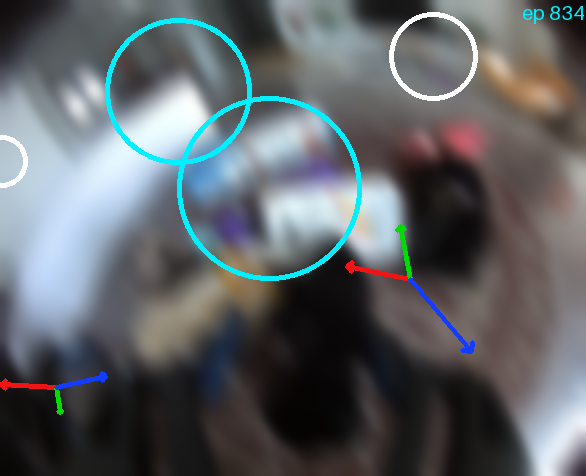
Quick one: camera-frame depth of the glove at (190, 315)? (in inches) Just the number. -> 4.6
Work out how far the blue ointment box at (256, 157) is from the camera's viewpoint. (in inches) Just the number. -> 7.2
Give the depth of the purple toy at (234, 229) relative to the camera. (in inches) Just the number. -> 6.2
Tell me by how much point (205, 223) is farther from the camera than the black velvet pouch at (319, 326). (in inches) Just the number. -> 4.0
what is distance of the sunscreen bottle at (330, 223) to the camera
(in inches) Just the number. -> 5.4
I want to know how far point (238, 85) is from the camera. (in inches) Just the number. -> 17.0
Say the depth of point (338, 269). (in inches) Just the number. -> 4.2
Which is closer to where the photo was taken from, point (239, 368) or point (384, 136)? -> point (239, 368)
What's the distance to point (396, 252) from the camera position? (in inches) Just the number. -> 5.2
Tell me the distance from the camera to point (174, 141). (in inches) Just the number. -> 9.9
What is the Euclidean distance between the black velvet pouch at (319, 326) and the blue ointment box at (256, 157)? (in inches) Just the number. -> 6.0
